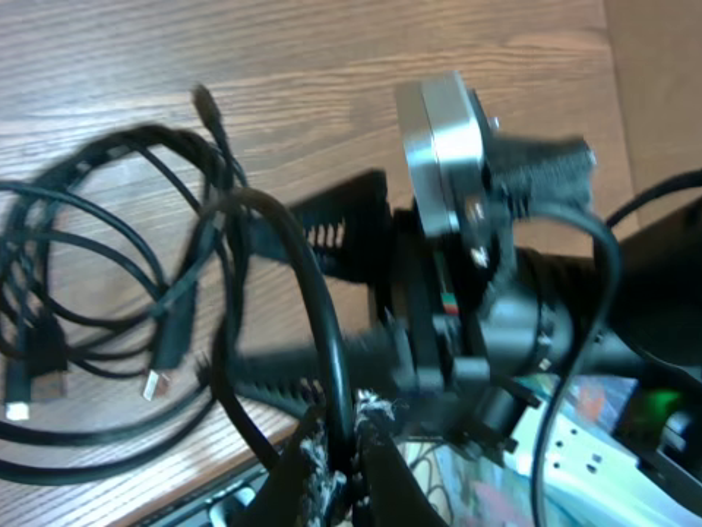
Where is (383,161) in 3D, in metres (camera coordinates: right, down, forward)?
(0.039, -0.121, 0.565)

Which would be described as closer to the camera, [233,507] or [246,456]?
[233,507]

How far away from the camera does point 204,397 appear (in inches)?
18.32

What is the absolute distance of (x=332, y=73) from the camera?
527 mm

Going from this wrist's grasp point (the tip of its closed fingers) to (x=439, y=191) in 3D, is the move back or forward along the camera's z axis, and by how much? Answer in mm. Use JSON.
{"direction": "forward", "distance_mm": 48}

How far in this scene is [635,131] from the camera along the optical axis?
0.806 m

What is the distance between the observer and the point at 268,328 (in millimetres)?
499

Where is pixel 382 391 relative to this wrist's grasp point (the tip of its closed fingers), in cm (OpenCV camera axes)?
(1.1, 0.8, 5.9)

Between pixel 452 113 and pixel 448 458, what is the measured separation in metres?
0.556

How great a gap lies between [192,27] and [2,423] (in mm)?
385

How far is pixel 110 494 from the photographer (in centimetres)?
42.6

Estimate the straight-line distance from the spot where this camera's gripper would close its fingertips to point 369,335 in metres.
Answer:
0.073

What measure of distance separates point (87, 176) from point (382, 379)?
0.366 meters

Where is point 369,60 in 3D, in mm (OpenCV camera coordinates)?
(21, -235, 550)

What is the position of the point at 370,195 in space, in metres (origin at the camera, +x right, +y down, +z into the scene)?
(0.009, -0.030, 0.214)

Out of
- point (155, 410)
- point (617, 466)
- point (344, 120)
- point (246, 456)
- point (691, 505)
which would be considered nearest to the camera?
point (691, 505)

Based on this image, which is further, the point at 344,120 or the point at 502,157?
the point at 344,120

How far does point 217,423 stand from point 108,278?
0.576 ft

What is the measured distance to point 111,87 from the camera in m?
0.416

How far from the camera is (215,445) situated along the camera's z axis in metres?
0.474

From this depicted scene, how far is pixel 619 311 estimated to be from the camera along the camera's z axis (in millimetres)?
182

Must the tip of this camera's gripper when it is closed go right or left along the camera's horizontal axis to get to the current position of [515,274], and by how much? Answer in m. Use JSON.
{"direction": "right", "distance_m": 0.069}

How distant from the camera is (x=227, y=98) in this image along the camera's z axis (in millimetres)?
468

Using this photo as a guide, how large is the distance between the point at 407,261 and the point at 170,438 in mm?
372

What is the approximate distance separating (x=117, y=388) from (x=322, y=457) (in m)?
0.419

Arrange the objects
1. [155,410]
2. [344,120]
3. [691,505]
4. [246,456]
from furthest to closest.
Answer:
[344,120], [246,456], [155,410], [691,505]

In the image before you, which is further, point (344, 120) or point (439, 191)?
point (344, 120)
